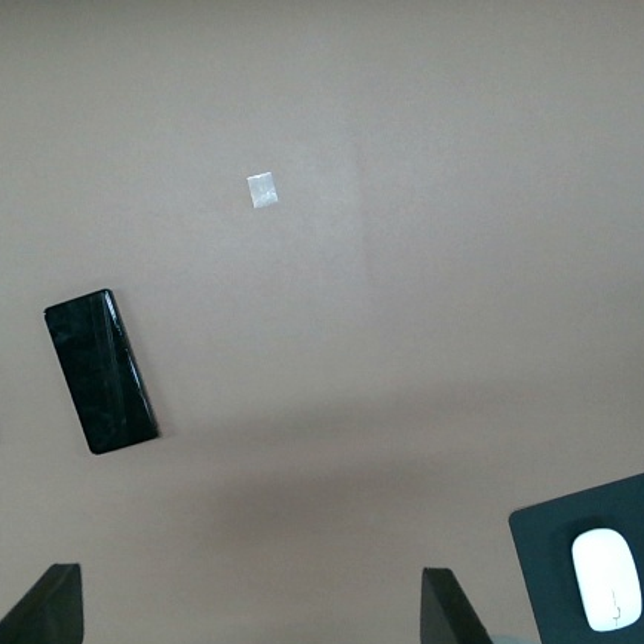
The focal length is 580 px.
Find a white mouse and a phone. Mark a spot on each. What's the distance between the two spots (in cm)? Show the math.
White mouse: pixel (609, 586), depth: about 57.6 cm
Phone: pixel (85, 325), depth: about 56.7 cm
Offset in the image plane: about 58.7 cm
Depth offset = 57.6 - 56.7 = 0.9 cm
Distance = sqrt(offset in the image plane^2 + depth offset^2) = sqrt(58.7^2 + 0.9^2) = 58.7 cm
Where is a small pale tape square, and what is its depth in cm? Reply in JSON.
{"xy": [260, 184], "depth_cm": 55.3}
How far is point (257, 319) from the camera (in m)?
0.570
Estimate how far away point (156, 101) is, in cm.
54.4
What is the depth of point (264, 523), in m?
0.597
